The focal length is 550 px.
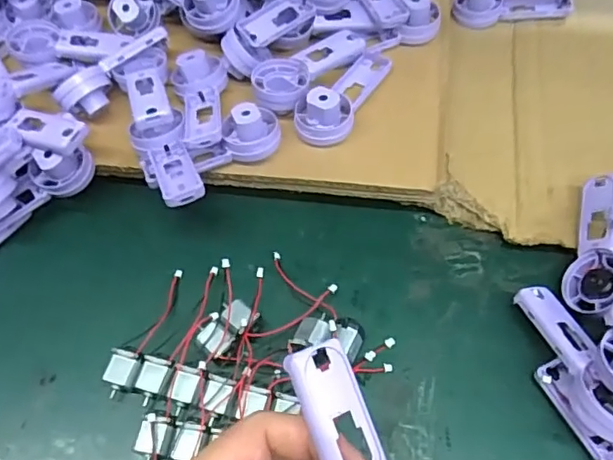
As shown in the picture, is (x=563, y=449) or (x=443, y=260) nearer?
(x=563, y=449)

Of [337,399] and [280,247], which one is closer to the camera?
[337,399]

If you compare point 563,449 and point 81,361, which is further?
point 81,361

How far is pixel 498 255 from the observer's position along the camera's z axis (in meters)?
0.36

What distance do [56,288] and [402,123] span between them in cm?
25.5

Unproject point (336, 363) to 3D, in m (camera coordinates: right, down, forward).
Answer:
(0.011, 0.051, 0.210)

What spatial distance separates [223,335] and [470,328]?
0.489ft

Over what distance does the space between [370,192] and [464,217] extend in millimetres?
67

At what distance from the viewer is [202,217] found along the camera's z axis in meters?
0.38

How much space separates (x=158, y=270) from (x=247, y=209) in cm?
7.3

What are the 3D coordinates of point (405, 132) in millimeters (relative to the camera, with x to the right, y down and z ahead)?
(67, -66, 374)

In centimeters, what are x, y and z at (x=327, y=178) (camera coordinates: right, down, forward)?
(1.4, -3.4, 35.9)

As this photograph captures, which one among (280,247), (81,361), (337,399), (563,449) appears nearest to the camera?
(337,399)

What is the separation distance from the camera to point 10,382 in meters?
0.33

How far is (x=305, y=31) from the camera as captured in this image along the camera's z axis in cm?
41.0

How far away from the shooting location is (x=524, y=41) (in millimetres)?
444

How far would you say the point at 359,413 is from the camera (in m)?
0.21

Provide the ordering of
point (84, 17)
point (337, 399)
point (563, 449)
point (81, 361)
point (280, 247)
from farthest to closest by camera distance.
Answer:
point (84, 17)
point (280, 247)
point (81, 361)
point (563, 449)
point (337, 399)

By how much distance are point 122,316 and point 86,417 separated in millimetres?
61

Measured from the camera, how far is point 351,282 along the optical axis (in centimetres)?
35.4

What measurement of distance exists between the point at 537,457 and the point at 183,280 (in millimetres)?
231

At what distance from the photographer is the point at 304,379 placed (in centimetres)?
20.2

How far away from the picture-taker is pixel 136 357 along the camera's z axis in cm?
31.7
